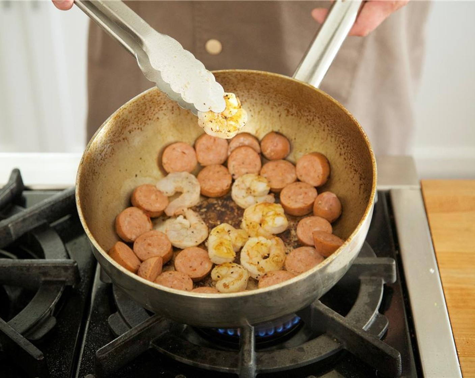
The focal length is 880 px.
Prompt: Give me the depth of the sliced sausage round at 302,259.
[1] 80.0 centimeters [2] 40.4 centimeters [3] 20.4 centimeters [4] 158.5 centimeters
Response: [1]

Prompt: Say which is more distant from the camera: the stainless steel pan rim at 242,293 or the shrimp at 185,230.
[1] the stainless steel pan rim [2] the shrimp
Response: [2]

